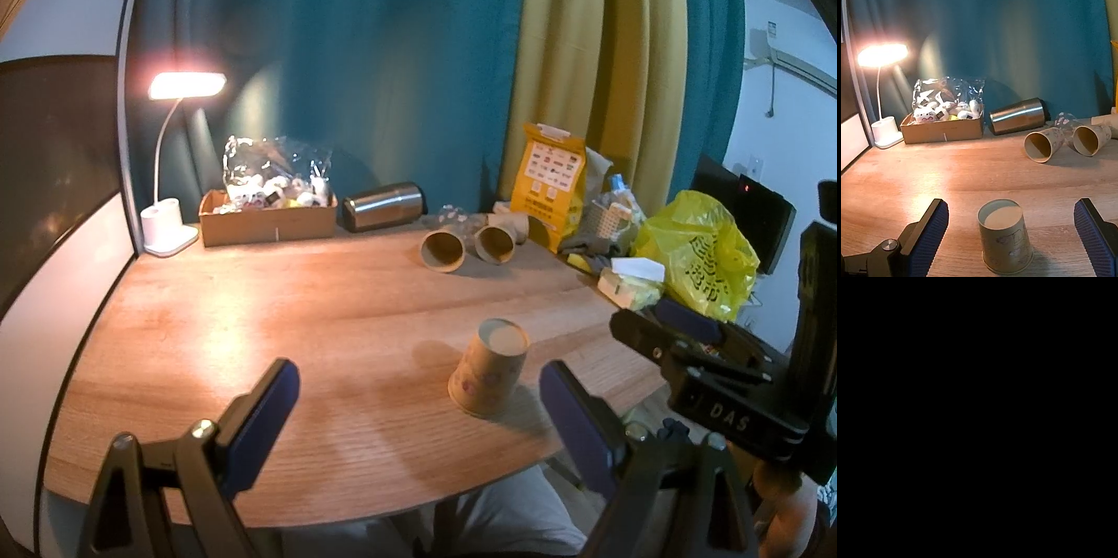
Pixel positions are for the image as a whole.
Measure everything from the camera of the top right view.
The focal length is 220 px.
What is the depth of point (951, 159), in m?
0.540
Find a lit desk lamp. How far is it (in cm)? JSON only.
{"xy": [883, 56], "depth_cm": 52.8}
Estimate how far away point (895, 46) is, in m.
0.542
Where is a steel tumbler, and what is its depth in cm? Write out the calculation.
Location: (1017, 115)
Endpoints: (1014, 103), (1021, 131)
Span in the image = √((1021 - 1014)² + (131 - 103)²) = 29 px
Real span ≈ 8.4 cm
Distance from the camera = focal length × real span / span in the image = 220 × 8.4 / 29 = 63.7 cm
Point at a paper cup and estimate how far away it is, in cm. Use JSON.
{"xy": [1006, 237], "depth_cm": 22.8}
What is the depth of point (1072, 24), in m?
0.574
